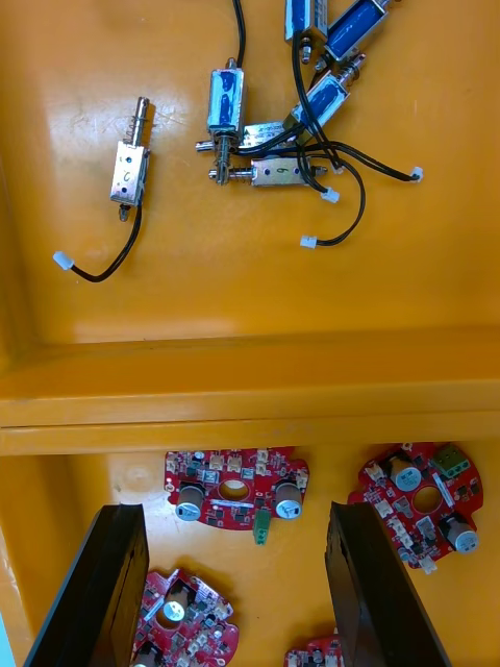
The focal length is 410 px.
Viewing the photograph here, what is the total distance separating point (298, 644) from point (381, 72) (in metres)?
0.39

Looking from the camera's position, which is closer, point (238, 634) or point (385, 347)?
point (385, 347)

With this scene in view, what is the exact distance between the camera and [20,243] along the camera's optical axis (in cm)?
23.5

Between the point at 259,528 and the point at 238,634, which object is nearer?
the point at 259,528

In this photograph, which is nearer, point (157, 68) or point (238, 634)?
point (157, 68)

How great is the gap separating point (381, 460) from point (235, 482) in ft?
0.31

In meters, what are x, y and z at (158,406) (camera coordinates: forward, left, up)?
(0.189, 0.037, -0.038)

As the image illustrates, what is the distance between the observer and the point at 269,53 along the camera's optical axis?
20.4 cm

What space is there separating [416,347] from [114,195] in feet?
0.58

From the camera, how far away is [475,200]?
0.22m

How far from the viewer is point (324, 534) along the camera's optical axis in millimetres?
279

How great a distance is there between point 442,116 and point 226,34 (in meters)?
0.12

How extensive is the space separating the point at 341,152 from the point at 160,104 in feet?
0.32

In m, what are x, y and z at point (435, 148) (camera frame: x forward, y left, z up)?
(0.213, -0.103, 0.092)

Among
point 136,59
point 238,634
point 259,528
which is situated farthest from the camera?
point 238,634

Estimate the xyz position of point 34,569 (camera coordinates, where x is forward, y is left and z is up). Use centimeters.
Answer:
(24.0, 12.2, -14.6)

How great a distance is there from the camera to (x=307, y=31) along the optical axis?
0.18 metres

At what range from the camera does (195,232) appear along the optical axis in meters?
0.23

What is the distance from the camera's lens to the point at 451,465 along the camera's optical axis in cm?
25.0

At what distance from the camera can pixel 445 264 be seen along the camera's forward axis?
22.9 centimetres

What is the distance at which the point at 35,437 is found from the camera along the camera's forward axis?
19.6 centimetres

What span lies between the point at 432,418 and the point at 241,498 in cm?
14.2

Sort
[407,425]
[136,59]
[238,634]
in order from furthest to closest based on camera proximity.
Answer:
[238,634]
[136,59]
[407,425]
